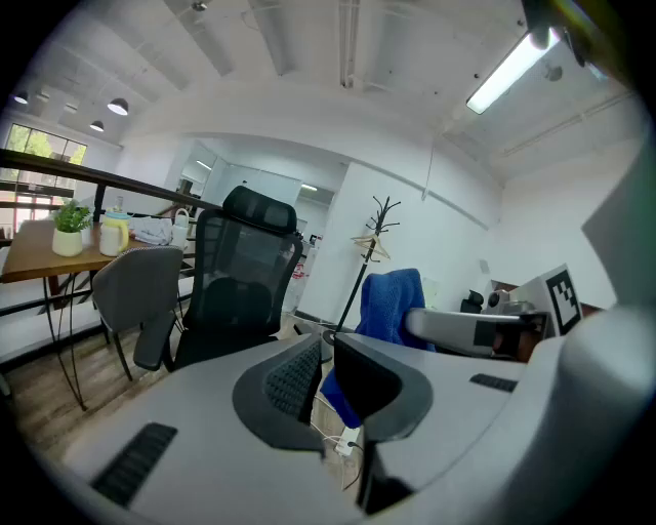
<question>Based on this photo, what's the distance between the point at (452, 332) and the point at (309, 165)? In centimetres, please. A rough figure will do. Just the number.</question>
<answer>424</answer>
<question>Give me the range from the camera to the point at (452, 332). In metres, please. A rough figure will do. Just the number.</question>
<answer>0.10</answer>
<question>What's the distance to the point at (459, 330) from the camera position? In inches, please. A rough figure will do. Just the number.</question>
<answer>4</answer>
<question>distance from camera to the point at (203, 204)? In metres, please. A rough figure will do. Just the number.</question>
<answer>1.25</answer>
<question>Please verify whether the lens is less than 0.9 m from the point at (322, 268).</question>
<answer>No.</answer>
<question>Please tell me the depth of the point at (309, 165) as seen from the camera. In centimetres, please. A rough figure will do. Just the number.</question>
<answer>353</answer>
